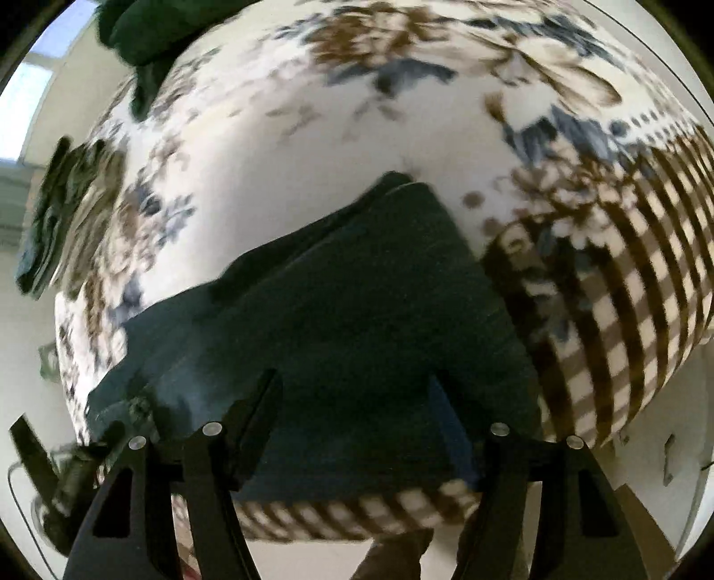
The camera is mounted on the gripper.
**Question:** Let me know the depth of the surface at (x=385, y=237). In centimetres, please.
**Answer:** Looks like 14.6 cm.

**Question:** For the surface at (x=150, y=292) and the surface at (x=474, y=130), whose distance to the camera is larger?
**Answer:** Farther: the surface at (x=150, y=292)

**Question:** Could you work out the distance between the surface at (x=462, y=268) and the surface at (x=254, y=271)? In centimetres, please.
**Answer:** That's roughly 13.9 cm.

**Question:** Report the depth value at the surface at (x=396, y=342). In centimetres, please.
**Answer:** 13.7 cm, roughly.

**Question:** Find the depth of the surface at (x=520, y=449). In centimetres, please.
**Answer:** About 6.1 cm from the camera.

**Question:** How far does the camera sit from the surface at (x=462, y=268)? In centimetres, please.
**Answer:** Looks like 13.2 cm.

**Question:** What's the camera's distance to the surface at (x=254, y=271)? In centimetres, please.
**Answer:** Somewhere near 18.6 cm.

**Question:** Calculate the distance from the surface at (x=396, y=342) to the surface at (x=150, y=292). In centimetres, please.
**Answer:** It comes to 29.8 cm.

